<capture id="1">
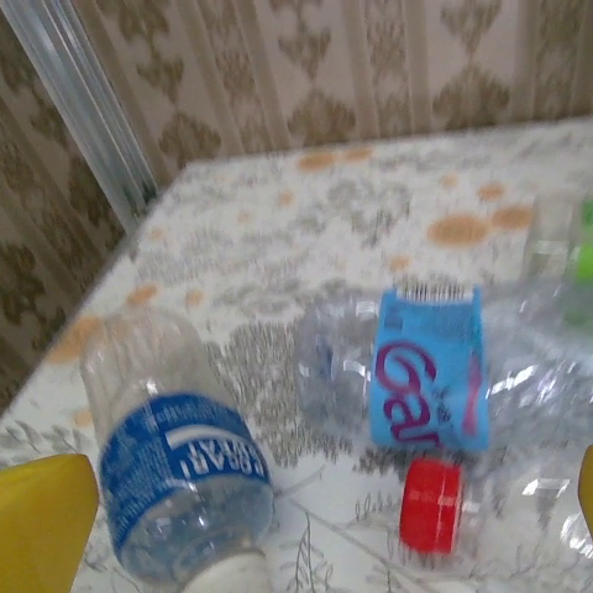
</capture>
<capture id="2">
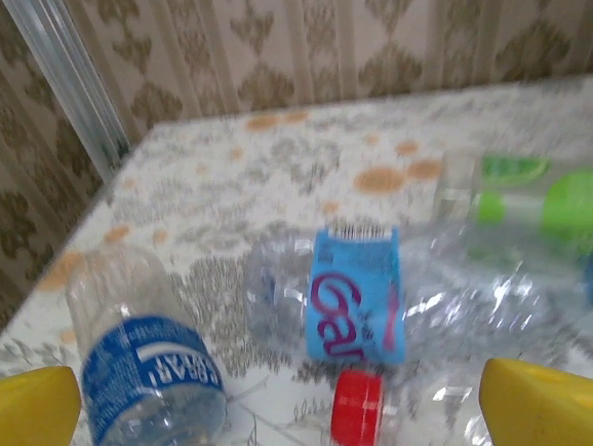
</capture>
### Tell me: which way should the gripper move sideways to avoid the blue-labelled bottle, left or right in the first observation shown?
right

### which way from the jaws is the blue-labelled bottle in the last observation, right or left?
left

